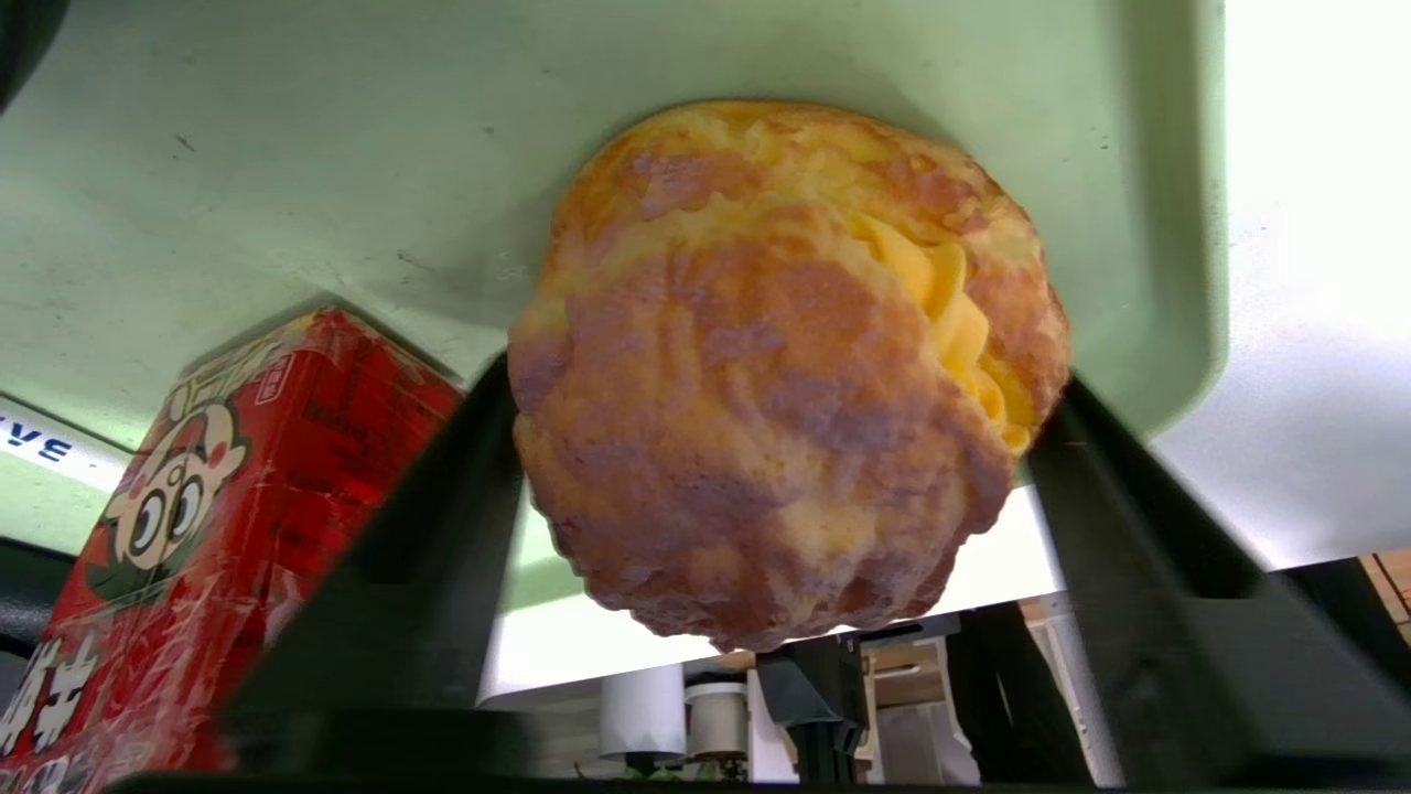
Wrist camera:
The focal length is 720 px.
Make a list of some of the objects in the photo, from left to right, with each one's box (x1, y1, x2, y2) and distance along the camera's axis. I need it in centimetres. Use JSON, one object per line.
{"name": "red snack box", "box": [0, 309, 460, 794], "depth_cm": 10.1}
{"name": "light green tray", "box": [483, 0, 1226, 609], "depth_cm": 9.6}

